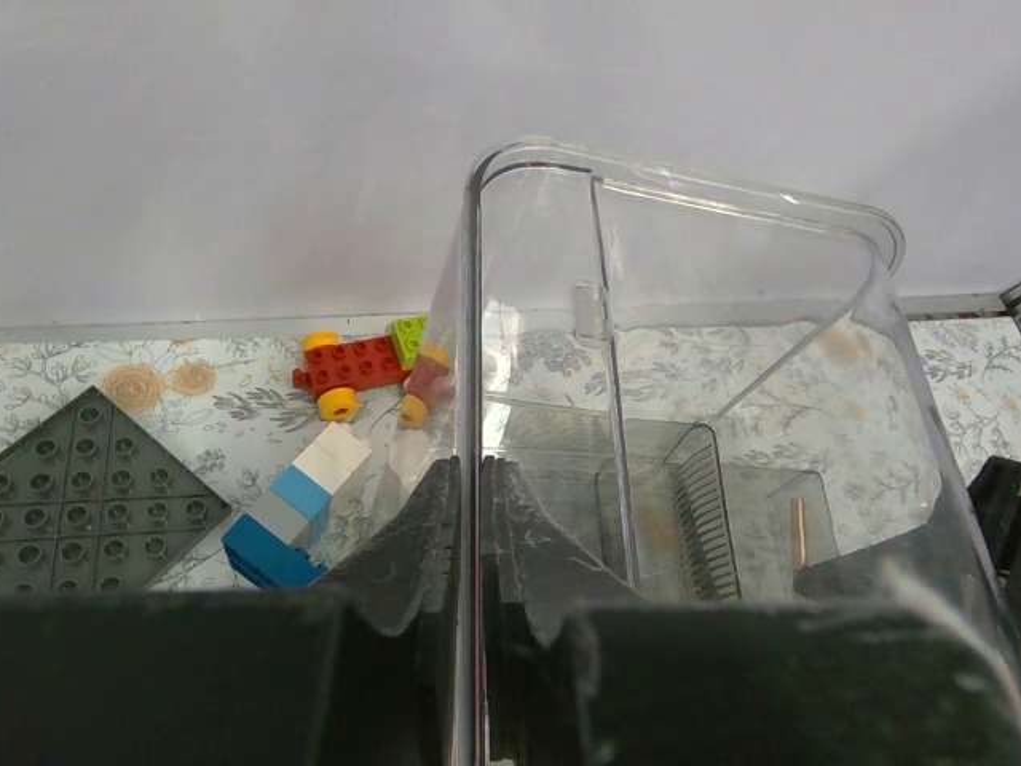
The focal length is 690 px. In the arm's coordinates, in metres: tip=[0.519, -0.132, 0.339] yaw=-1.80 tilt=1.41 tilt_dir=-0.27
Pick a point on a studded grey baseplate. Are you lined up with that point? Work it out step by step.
Studded grey baseplate: at (85, 509)
Where the gripper would land if lowered vertically: (358, 676)
Error right in the picture ≈ -0.176 m
Error up in the picture ≈ 0.089 m
Picture right, in the arm's axes = (cos(yaw), sin(yaw)) = (cos(-1.80), sin(-1.80)) = (-0.227, -0.974)
Picture up, in the arm's axes = (-sin(yaw), cos(yaw)) = (0.974, -0.227)
Move = error right × picture right + error up × picture up = -0.176 × (-0.227, -0.974) + 0.089 × (0.974, -0.227) = (0.127, 0.151) m
Target = tip + move = (0.519, -0.132) + (0.127, 0.151) = (0.646, 0.019) m
Distance to move = √(0.127² + 0.151²) = 0.197 m
Lined up (within 0.02 m)? 0.197 ≥ 0.02, so no
